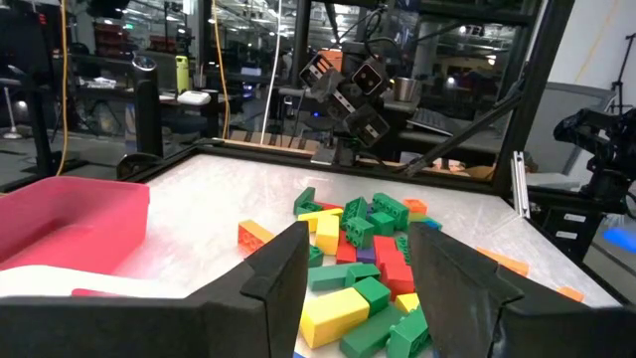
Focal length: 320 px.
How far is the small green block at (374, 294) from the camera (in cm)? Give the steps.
True size ~ 3.3 cm
Edge pixels: (365, 278), (382, 308)
Size in the image = sqrt((382 - 365)**2 + (308 - 278)**2) = 34 px
Depth = focal length * true size / size in the image = 320 * 3.3 / 34 = 31.1 cm
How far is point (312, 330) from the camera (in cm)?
27.7
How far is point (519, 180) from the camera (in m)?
0.676
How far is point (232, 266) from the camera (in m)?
0.372
